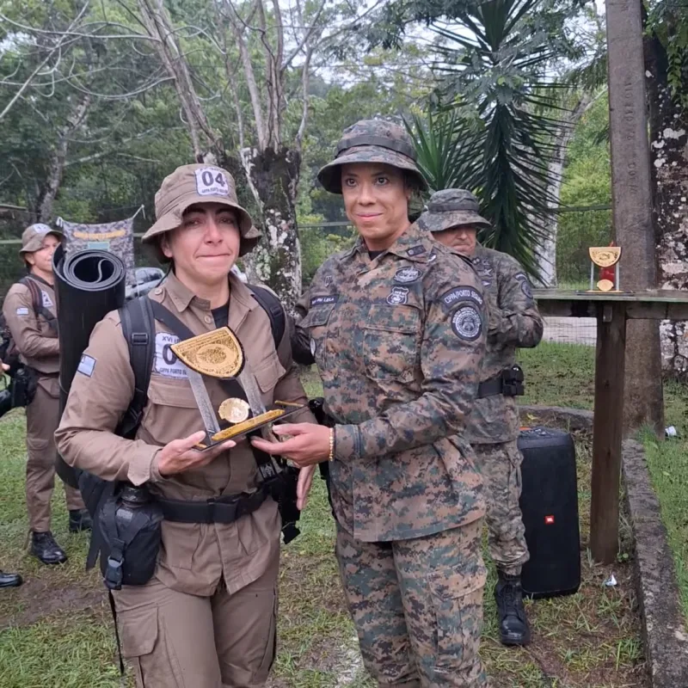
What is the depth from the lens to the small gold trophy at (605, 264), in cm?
320.7
